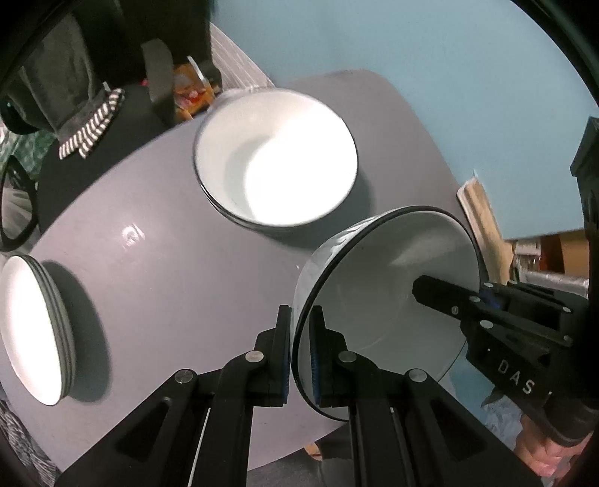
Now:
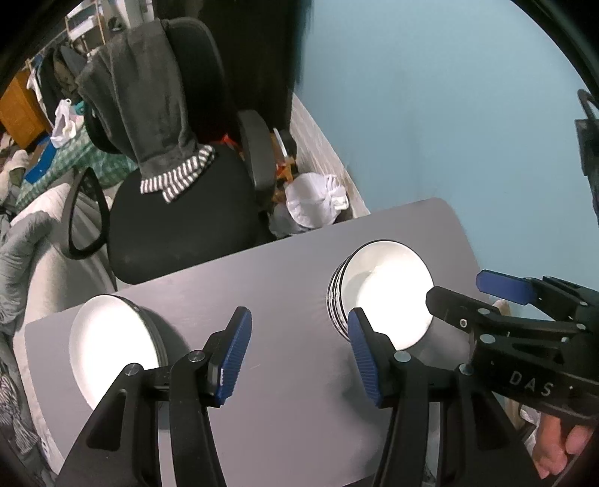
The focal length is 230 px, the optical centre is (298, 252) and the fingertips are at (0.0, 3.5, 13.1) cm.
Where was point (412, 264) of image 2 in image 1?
[319, 114]
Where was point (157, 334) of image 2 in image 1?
[53, 290]
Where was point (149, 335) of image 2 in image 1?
[43, 294]
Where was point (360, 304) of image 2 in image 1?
[250, 185]
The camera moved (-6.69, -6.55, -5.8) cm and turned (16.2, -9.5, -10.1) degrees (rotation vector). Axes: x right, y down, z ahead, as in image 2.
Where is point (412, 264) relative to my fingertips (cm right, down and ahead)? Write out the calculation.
In image 1: (319, 114)
Lens distortion: too large to triangulate
Depth by eye ≈ 21.9 cm
Right of the camera ≈ 11.9 cm
Down from the camera ≈ 1.3 cm
Offset = (right, down, depth) - fingertips = (11.9, 1.3, 21.9) - (0.0, 3.5, 13.1) = (11.9, -2.2, 8.8) cm
Between the fingers? no
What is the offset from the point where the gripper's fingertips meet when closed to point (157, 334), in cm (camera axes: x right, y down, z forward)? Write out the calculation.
In image 1: (53, 290)
Lens distortion: too large to triangulate
Depth by eye ≈ 21.2 cm
Right of the camera ≈ -16.0 cm
Down from the camera ≈ 9.3 cm
Offset = (right, down, depth) - fingertips = (-16.0, 9.3, 21.2) - (0.0, 3.5, 13.1) = (-16.0, 5.8, 8.1) cm
Between the fingers? no
